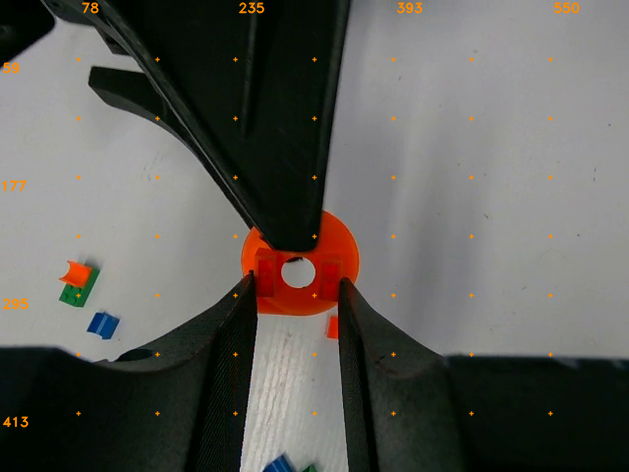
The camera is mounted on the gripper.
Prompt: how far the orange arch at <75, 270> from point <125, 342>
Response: Approximately 0.067 metres.

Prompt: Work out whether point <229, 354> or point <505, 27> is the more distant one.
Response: Point <505, 27>.

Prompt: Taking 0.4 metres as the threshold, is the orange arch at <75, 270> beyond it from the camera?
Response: No.

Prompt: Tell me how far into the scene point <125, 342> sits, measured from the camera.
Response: Approximately 0.293 metres.

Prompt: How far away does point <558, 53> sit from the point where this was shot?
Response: Approximately 0.321 metres.

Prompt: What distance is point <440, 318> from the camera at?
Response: Approximately 0.281 metres.

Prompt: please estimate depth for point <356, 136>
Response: Approximately 0.317 metres.

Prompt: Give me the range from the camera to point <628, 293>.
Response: Approximately 0.276 metres.

